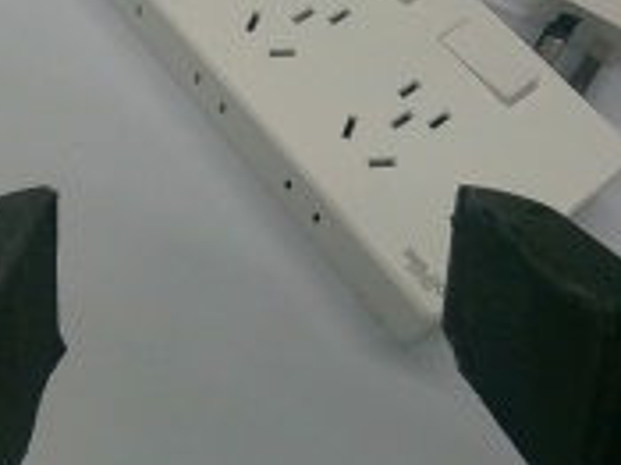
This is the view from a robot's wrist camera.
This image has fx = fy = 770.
The distance between the lens and the power strip near (321, 40) is 23.2 cm.
The surface at (420, 438) has a depth from the camera of 21.7 cm.
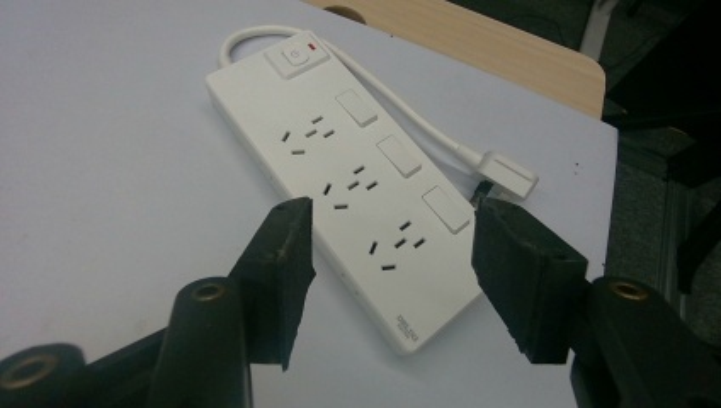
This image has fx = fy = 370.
The distance between the lens and the power strip near (357, 179) is 22.2 cm.
The surface at (369, 232) has a depth from the camera of 21.0 cm.
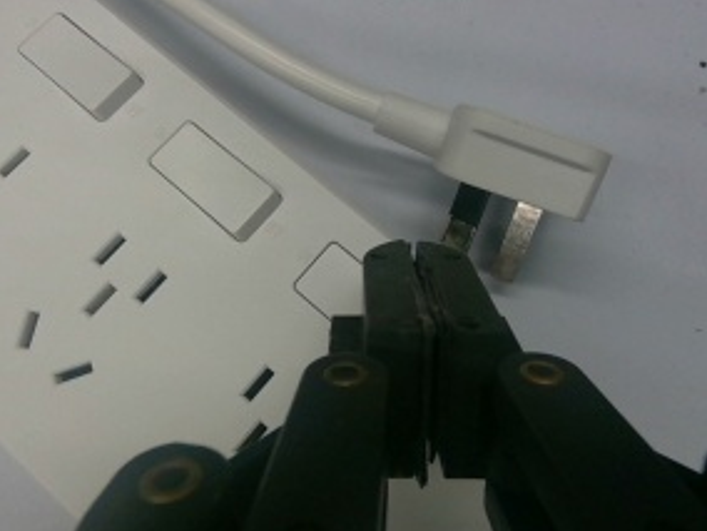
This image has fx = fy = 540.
The distance between the lens and the surface at (548, 113) is 15.3 cm.
The surface at (205, 98) has a depth from the camera of 12.6 cm.
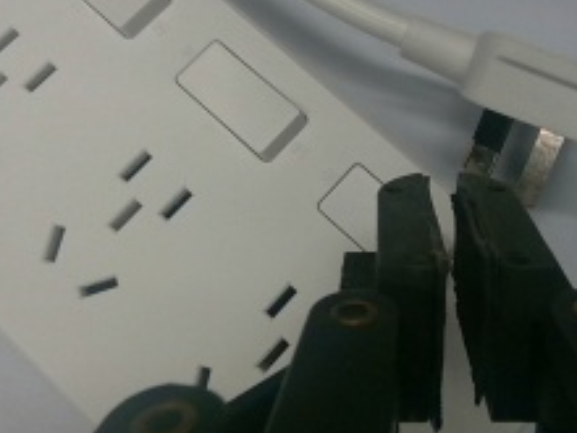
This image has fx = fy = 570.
The distance between the lens and the power strip near (82, 122) is 13.6 cm.
The surface at (1, 27) has a depth from the camera of 14.3 cm.
